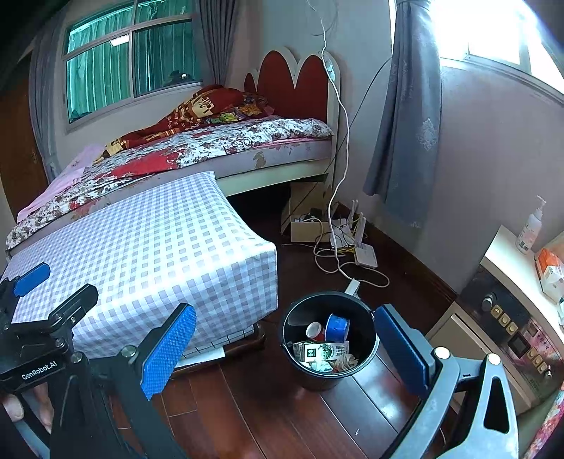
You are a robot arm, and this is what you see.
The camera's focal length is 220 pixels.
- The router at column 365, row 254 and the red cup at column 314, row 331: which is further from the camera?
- The router.
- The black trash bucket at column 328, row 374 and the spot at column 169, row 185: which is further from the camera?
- The spot at column 169, row 185.
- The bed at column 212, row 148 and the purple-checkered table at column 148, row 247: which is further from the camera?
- The bed.
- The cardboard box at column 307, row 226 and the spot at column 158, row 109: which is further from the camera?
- The spot at column 158, row 109.
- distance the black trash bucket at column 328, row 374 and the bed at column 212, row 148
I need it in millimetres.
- 876 millimetres.
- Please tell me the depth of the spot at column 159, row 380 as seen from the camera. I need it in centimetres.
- 6.6 centimetres.
